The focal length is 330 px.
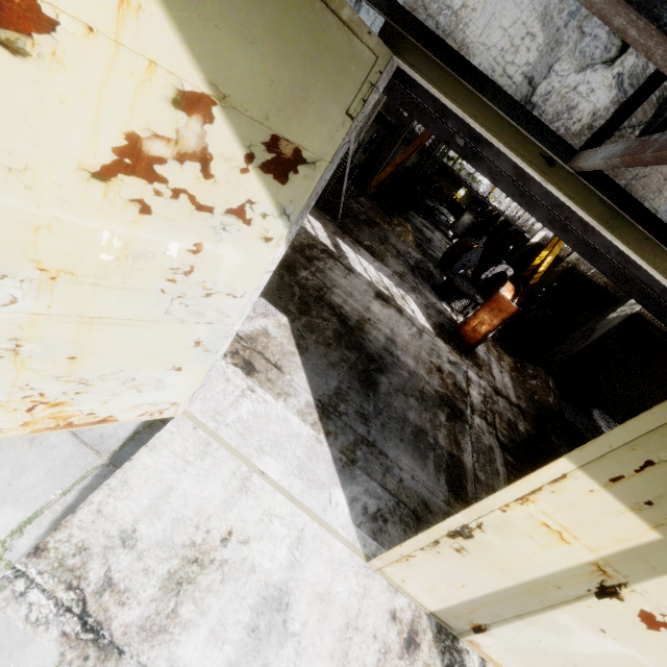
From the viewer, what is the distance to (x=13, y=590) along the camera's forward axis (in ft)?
8.41

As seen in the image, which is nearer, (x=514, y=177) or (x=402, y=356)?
(x=514, y=177)

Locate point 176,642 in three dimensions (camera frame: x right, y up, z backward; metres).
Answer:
(-1.33, -2.61, -2.82)

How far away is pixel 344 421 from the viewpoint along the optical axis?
213 inches

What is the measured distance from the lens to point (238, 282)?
272 centimetres

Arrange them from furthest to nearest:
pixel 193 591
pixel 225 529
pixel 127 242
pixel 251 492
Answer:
pixel 251 492, pixel 225 529, pixel 193 591, pixel 127 242

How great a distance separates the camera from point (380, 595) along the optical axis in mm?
3805

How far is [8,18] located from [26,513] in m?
3.53

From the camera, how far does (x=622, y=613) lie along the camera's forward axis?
9.98ft

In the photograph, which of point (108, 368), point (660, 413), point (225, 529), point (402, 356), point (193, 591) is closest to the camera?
point (660, 413)

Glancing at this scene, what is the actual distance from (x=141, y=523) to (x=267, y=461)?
141cm

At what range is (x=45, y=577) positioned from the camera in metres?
2.68

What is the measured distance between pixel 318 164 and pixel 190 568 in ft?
12.1

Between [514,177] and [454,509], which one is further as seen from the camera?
[454,509]

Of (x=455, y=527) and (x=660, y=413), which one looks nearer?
(x=660, y=413)

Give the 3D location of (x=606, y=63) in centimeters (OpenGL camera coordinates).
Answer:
(140, 139, -171)

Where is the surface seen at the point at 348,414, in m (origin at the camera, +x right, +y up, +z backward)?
(0.25, -1.35, -5.59)

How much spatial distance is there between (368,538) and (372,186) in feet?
63.6

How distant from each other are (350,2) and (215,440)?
4.01 meters

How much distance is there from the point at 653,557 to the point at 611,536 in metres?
0.34

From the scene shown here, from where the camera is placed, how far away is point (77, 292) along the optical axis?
2.14 m

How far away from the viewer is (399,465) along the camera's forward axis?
214 inches

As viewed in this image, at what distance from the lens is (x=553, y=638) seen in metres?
3.44
